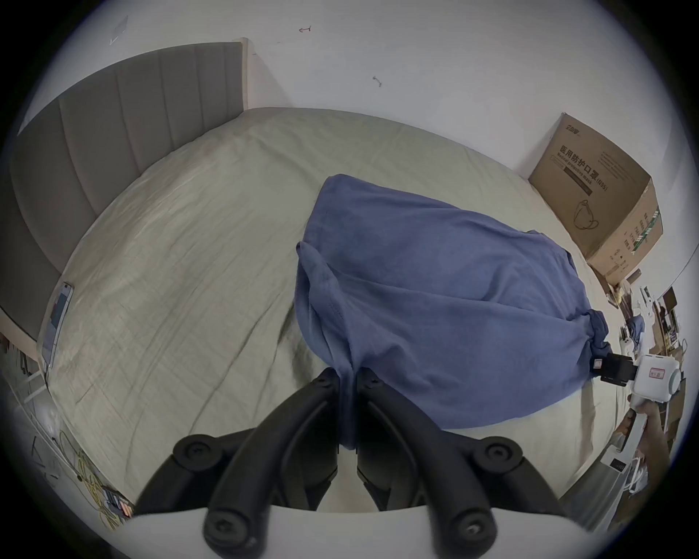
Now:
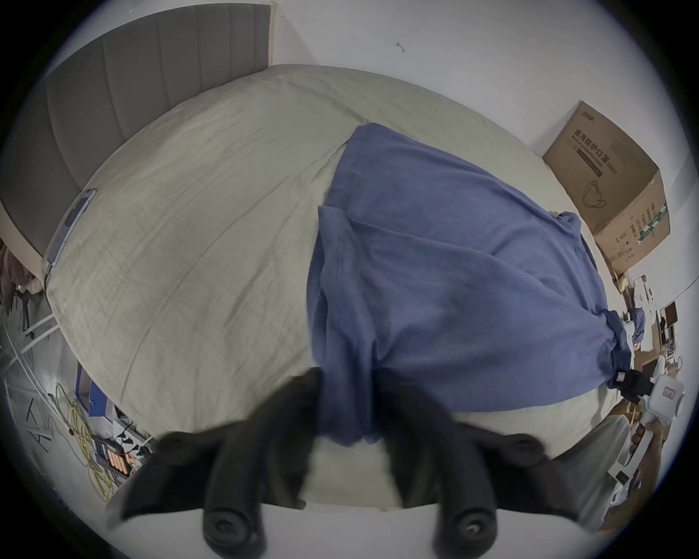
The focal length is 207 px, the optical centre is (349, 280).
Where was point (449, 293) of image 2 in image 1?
hidden
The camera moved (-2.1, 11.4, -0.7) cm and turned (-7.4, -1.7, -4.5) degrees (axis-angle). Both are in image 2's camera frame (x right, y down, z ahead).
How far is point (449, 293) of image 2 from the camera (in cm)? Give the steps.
In image 1: hidden, so can't triangulate
Depth: about 16.6 cm
